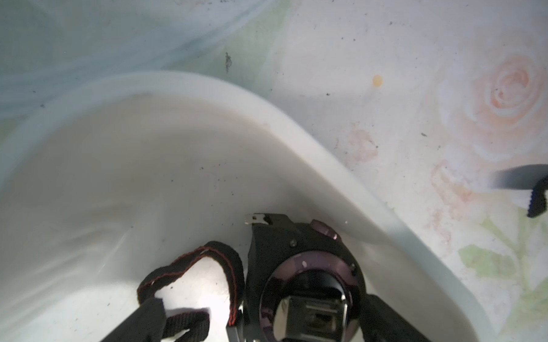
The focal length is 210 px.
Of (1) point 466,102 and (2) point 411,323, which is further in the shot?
(1) point 466,102

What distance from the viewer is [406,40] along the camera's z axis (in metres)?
0.123

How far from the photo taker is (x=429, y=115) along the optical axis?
0.423 feet

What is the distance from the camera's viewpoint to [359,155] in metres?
0.124

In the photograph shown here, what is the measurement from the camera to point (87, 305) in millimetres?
102

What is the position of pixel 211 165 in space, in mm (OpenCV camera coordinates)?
(-34, -2, 110)

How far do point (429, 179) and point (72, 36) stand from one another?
0.206 metres

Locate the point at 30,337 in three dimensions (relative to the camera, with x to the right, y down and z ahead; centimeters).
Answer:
(-13.0, 8.2, 9.5)

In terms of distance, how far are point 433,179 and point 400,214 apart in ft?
0.093

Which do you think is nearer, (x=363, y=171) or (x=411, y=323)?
(x=411, y=323)

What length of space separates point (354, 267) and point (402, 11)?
0.129 metres

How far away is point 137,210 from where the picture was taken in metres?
0.104

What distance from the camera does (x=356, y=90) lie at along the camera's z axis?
4.75 inches

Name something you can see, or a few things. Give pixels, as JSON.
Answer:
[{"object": "storage box", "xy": [291, 120]}]

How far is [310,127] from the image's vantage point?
11.8 centimetres

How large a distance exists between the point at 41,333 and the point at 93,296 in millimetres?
32

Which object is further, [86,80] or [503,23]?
[503,23]

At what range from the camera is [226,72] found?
0.356 feet
